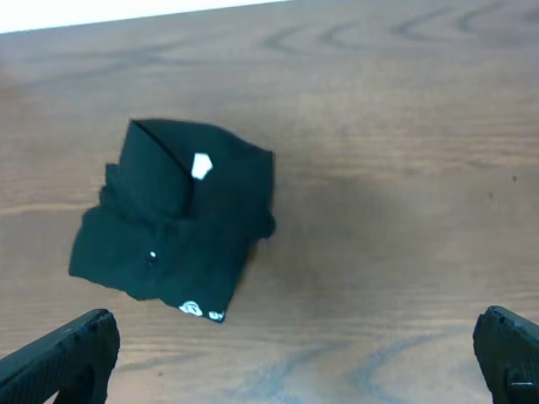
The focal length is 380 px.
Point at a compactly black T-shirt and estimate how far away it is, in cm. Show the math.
Location: (175, 223)
Endpoints: (151, 299), (214, 125)
Size in the image = √((214 - 151)² + (299 - 125)²) = 185 px
Actual size ≈ 20.8 cm
Depth = focal length × actual size / size in the image = 380 × 20.8 / 185 = 42.7 cm
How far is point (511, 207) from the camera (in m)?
0.43
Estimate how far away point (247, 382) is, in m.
0.37
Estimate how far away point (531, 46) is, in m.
0.54
